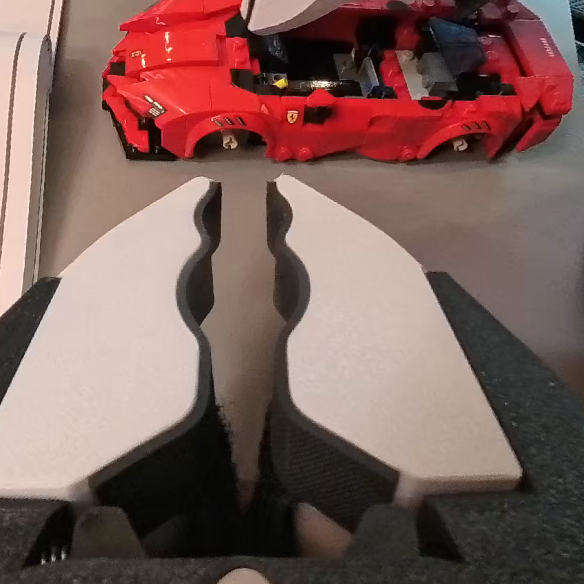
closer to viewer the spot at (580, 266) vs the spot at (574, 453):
The spot at (574, 453)
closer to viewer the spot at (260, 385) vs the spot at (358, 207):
The spot at (260, 385)
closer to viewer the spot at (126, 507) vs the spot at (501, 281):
The spot at (126, 507)
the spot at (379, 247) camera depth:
103mm
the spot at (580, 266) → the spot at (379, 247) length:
140mm
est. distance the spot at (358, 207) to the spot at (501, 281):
55mm
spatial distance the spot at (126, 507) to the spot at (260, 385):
98mm
